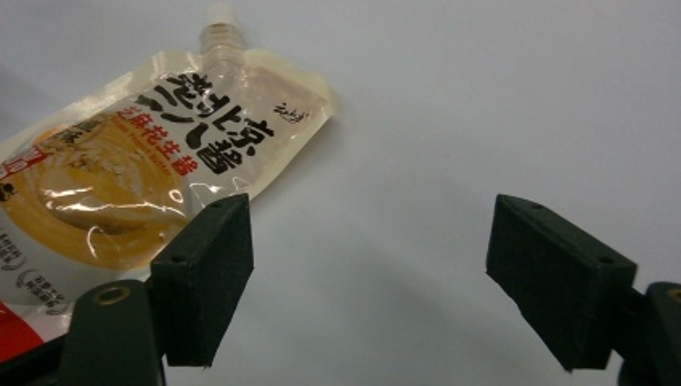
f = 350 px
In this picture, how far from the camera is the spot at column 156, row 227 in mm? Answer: 126
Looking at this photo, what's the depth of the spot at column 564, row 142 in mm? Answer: 178
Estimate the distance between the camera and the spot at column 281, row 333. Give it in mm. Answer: 121
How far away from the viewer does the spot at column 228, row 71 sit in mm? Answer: 172
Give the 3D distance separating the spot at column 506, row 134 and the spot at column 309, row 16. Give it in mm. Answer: 133
